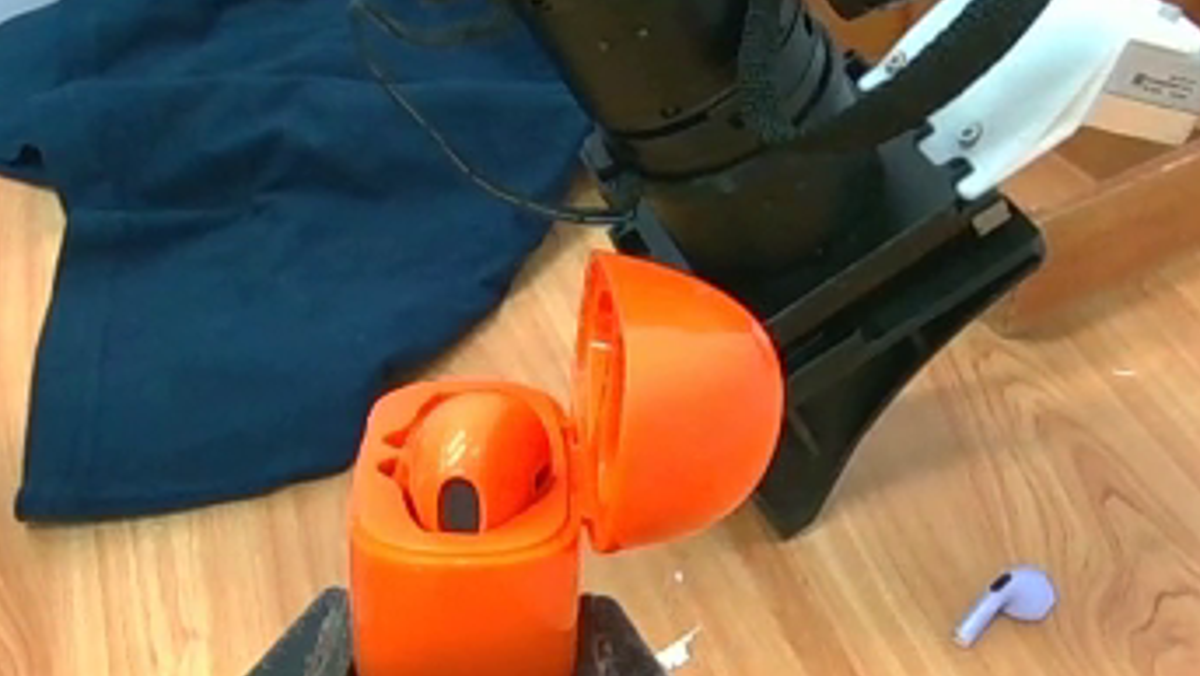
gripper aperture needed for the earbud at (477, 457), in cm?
Roughly 1.3 centimetres
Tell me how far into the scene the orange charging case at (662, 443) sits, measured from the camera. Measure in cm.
Roughly 11.0 centimetres
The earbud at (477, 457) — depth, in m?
Roughly 0.115 metres
